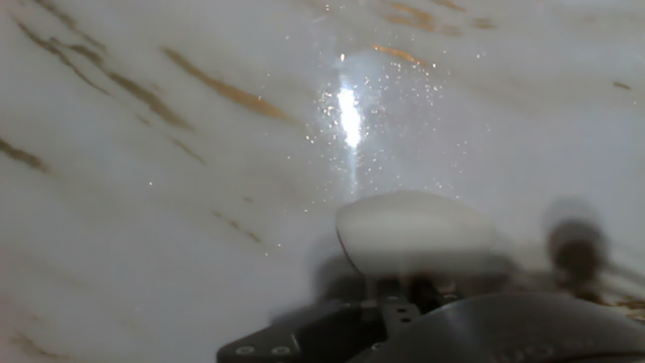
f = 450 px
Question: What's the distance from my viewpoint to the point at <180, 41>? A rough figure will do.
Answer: 227 mm

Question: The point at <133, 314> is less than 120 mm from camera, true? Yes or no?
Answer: no

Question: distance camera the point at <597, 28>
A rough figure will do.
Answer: 217 mm

